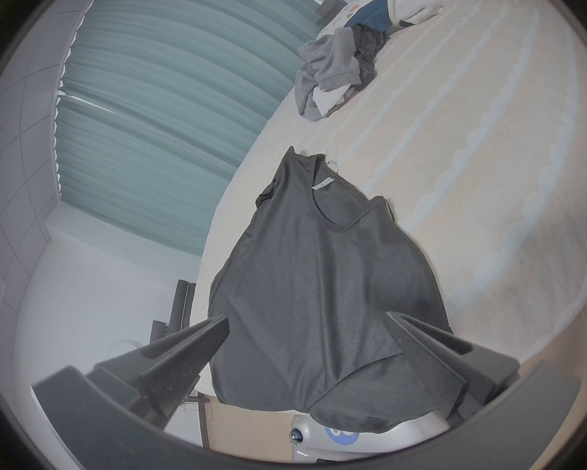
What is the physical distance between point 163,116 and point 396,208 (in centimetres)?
196.8

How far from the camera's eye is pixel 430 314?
93mm

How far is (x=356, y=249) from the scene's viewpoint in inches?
6.62

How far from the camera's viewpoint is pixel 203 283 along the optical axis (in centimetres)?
87.7

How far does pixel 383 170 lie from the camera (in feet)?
0.587

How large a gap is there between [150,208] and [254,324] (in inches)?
93.37

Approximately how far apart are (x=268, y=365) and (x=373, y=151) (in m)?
0.344

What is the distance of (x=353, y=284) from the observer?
0.525 feet

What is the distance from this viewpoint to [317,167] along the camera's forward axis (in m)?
0.289

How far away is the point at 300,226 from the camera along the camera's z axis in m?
0.273

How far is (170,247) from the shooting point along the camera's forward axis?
2367mm

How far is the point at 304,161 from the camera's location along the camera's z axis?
314 mm

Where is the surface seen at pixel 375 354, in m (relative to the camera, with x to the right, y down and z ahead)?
(0.067, 0.099, 0.114)

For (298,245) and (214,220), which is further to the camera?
(214,220)

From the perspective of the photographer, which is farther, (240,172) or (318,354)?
(240,172)

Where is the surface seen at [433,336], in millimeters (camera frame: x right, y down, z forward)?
(61, 45, 54)

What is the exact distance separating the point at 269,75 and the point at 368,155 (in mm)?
1573

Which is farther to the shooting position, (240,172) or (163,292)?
(163,292)

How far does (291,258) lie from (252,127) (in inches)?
64.00

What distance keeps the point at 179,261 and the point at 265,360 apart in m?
2.776

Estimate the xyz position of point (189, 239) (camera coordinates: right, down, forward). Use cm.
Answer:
(-155.9, 6.8, 234.4)

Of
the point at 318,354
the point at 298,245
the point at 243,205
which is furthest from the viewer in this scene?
the point at 243,205

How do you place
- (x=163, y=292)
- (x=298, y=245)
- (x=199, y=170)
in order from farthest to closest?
(x=163, y=292) → (x=199, y=170) → (x=298, y=245)
